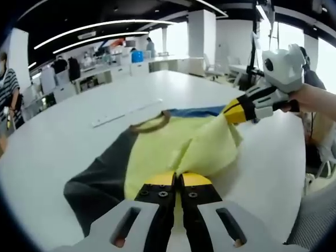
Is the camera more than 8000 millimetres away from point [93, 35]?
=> no
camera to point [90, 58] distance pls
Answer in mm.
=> 4136 millimetres
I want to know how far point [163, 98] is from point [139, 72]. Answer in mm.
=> 2021 millimetres
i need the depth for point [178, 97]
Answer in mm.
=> 526 millimetres
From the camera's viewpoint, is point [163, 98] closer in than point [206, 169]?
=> no
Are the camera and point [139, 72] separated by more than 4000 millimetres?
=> no
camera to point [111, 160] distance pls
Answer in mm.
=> 245 millimetres
